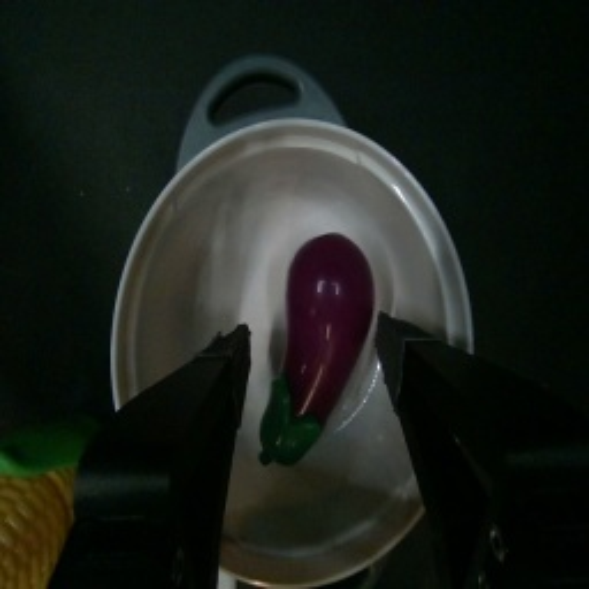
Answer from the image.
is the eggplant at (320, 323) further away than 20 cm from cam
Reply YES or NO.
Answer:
NO
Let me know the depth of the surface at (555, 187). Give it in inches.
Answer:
6.1 in
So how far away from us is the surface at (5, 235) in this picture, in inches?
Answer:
5.8 in
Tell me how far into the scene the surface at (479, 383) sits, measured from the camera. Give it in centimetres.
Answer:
9.0 cm
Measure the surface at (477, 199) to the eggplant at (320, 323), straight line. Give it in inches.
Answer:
3.3 in
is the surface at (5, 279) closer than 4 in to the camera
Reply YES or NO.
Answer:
NO
